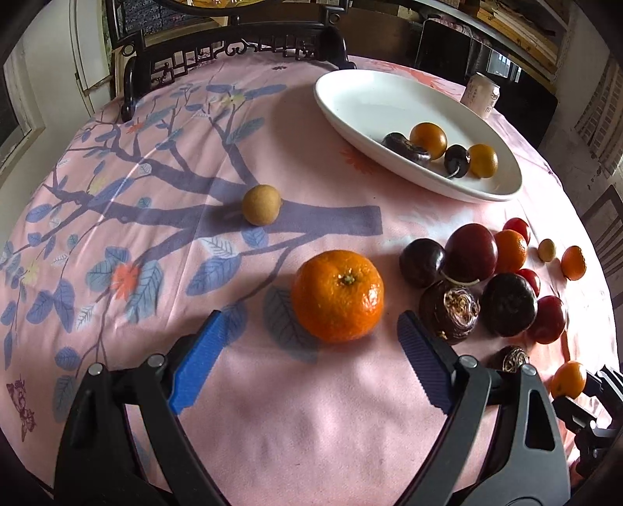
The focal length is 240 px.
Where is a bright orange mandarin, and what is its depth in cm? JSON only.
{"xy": [338, 290], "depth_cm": 10.0}
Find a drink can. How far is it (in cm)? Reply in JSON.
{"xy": [481, 95], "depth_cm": 28.5}
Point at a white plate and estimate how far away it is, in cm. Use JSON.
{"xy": [364, 104], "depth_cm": 25.1}
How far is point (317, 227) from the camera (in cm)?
15.4
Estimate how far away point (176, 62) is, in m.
0.257
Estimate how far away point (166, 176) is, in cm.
17.1
